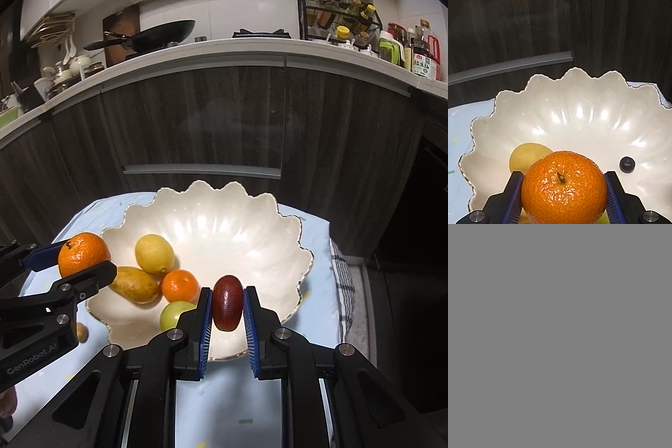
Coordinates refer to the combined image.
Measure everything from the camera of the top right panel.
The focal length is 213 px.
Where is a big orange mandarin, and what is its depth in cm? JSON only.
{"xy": [565, 192], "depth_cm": 9.3}
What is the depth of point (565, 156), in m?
0.108
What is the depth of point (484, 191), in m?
0.214
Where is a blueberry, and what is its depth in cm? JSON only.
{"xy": [627, 164], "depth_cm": 26.5}
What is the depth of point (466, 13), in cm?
46.5
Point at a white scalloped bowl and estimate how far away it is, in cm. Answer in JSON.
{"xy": [655, 129], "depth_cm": 28.3}
